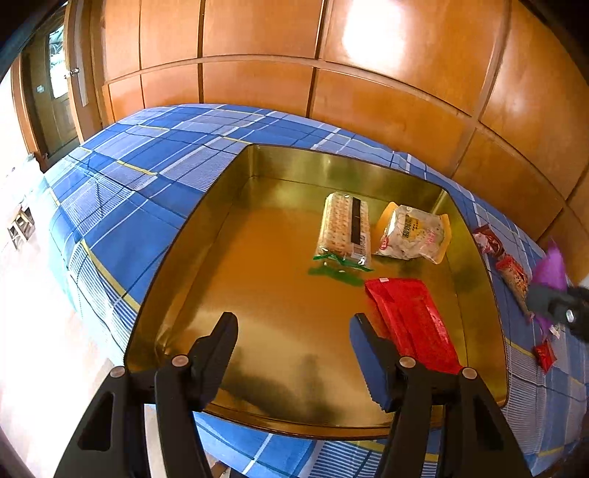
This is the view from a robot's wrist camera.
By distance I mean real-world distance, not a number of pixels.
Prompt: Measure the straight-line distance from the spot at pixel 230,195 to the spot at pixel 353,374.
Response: The 3D distance between the spot at pixel 230,195 and the spot at pixel 353,374 comes to 0.222 m.

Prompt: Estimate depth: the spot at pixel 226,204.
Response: Relative to the camera, the spot at pixel 226,204 sits at a depth of 0.240 m.

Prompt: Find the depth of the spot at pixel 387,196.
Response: The estimated depth of the spot at pixel 387,196 from the camera is 0.286 m.

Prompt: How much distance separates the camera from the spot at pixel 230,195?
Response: The estimated depth of the spot at pixel 230,195 from the camera is 0.247 m.

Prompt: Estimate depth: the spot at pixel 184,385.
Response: Relative to the camera, the spot at pixel 184,385 sits at a depth of 0.062 m.

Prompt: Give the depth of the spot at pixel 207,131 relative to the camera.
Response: From the lens, the spot at pixel 207,131 is about 0.401 m away.

